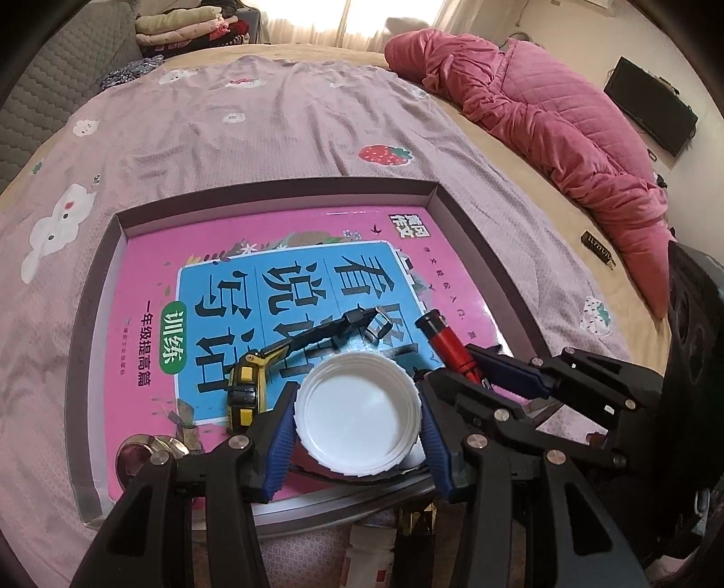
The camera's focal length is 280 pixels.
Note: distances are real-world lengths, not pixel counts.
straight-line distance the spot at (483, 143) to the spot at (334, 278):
54.9 cm
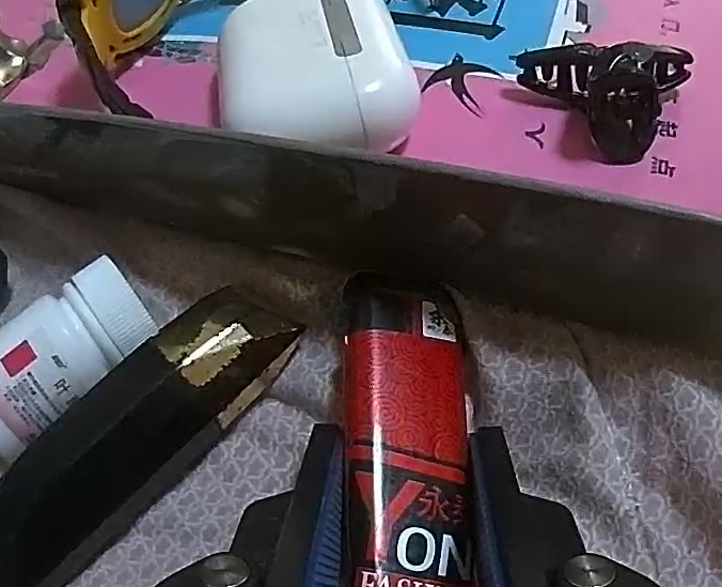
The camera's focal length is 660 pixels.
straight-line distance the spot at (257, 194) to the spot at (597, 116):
7.4 cm
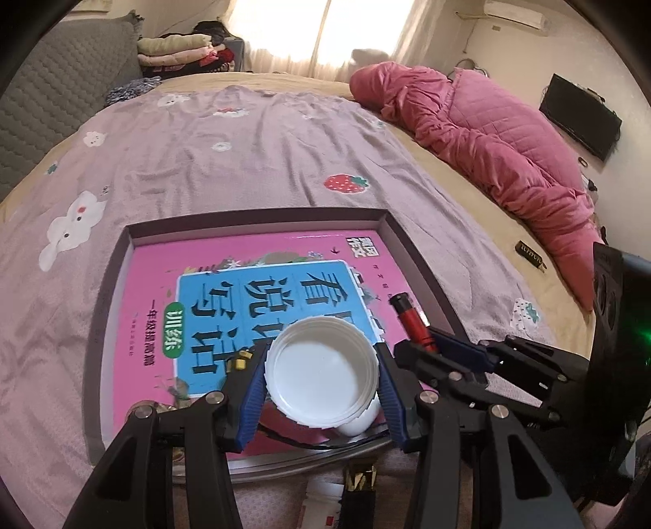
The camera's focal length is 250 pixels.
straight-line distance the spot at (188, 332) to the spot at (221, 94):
78.7 cm
